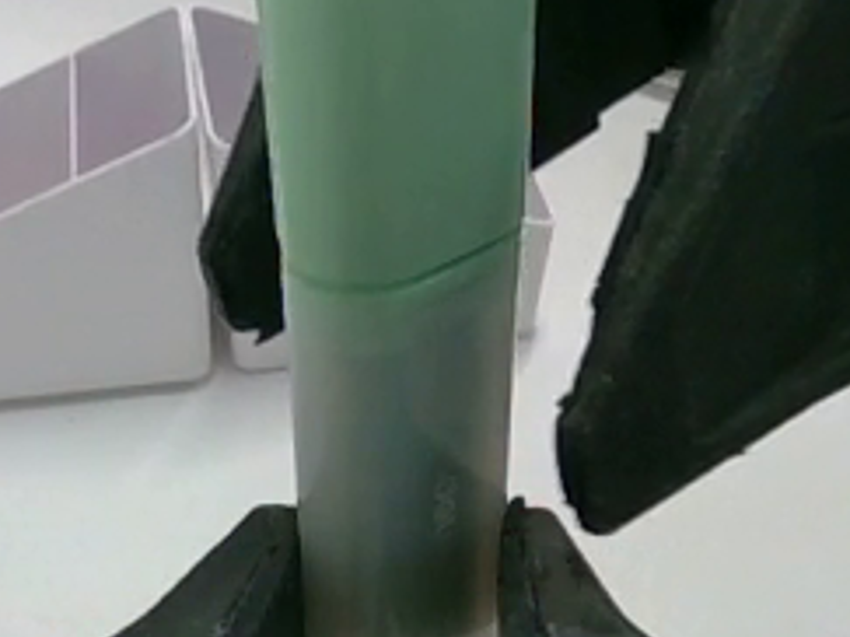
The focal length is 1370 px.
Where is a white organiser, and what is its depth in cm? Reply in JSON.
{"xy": [22, 250], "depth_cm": 52.8}
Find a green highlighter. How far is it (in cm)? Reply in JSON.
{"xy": [390, 229], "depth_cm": 10.9}
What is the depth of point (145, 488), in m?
0.565
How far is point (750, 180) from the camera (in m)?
0.103
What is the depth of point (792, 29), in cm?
10.2
